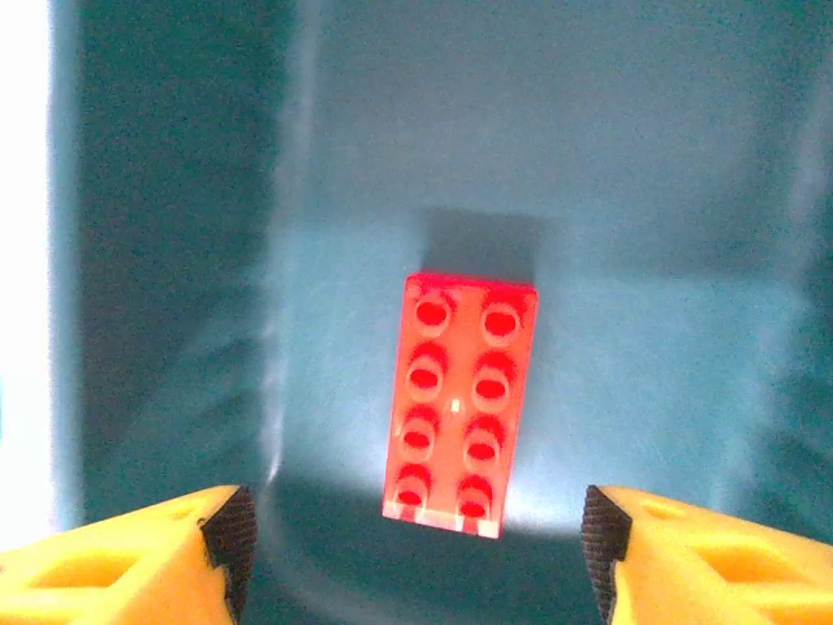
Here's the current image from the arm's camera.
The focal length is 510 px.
<question>Tell me whether the red lego located at <466, 326> sits left of the fingers.</question>
<answer>nope</answer>
<question>How far is the red lego located at <466, 326> from the tool's pointing line, up or down, in the wrist camera image, in millimetres?</question>
<answer>18 mm up</answer>
<question>Give the depth of the red lego located at <466, 326> relative to the camera. I need it in millimetres.</question>
<answer>121 mm</answer>
